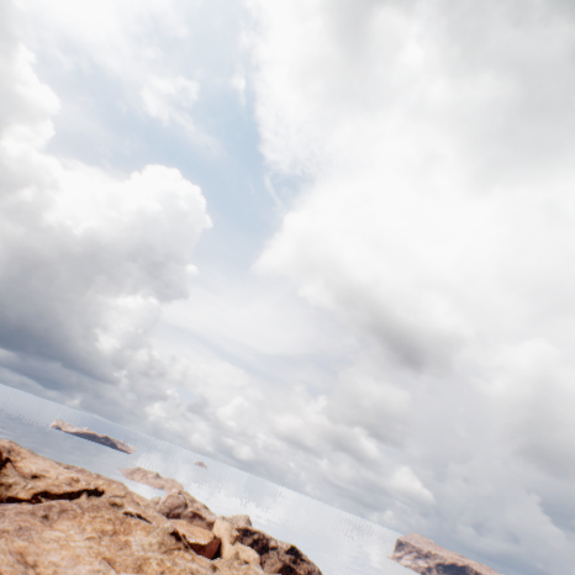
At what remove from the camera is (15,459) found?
224 ft

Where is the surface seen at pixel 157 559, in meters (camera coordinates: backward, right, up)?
(-42.14, -14.53, -30.21)

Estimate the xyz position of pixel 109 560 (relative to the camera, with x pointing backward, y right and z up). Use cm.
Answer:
(-4265, -2016, -3082)

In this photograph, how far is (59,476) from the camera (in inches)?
2798

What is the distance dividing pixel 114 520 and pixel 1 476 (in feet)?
62.2

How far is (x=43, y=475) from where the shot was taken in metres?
68.9

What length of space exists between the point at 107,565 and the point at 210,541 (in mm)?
40568

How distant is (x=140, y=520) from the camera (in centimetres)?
6046

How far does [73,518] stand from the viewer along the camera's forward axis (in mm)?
49753

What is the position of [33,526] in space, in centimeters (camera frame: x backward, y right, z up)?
(-4117, -2768, -2607)

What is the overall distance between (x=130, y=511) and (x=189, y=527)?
862 inches

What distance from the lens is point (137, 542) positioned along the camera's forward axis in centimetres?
5286

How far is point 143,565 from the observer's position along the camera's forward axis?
40.5m

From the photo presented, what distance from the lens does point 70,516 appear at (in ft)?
164

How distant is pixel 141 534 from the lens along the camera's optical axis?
5591cm

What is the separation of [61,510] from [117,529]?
853 centimetres

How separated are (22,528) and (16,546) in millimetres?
5175
